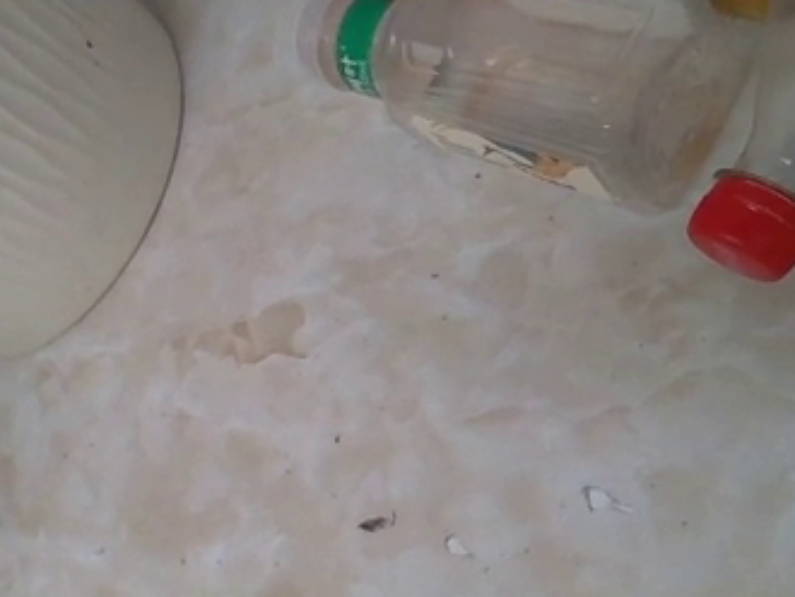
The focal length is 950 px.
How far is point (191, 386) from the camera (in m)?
0.425
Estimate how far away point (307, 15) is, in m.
0.372
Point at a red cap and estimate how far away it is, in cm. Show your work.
Pixel: (752, 227)
Edge pixels: (728, 266), (777, 189)
Size in pixels = √((777 − 728)² + (266 − 189)²) = 91 px
Real size ≈ 2.3 cm
Depth = focal length × real size ÷ size in pixels = 950 × 2.3 ÷ 91 = 24.0 cm
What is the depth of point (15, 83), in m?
0.400
